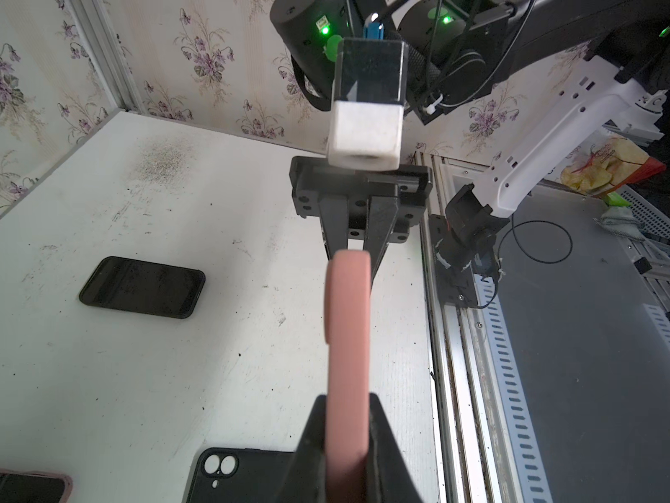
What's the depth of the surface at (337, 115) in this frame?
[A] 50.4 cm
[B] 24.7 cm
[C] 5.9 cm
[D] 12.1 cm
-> D
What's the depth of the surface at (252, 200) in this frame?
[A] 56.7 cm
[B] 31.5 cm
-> A
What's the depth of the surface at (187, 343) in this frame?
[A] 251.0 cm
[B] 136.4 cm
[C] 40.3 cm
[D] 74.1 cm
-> C
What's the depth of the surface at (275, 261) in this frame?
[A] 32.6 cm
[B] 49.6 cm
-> B
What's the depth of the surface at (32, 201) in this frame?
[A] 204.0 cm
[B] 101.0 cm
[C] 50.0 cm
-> C
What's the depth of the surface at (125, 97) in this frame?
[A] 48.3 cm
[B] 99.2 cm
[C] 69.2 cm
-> C
